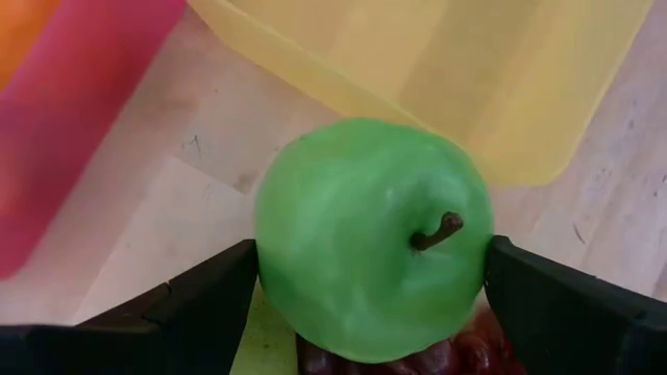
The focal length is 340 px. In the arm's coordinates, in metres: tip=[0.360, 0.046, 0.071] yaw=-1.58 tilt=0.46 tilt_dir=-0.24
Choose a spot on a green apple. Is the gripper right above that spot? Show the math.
Green apple: at (364, 240)
Spot straight below the gripper: (367, 250)
Gap right in the picture ≈ -0.007 m
Gap up in the picture ≈ 0.005 m
Picture right, in the arm's axes = (cos(yaw), sin(yaw)) = (cos(-1.58), sin(-1.58)) = (-0.009, -1.000)
Picture up, in the arm's axes = (-sin(yaw), cos(yaw)) = (1.000, -0.009)
Move = gap right × picture right + gap up × picture up = -0.007 × (-0.009, -1.000) + 0.005 × (1.000, -0.009) = (0.005, 0.007) m
Goal = tip + move = (0.360, 0.046) + (0.005, 0.007) = (0.365, 0.053) m
Length of the move = √(0.005² + 0.007²) = 0.009 m
Lined up (within 0.02 m)? 0.009 < 0.02, so yes
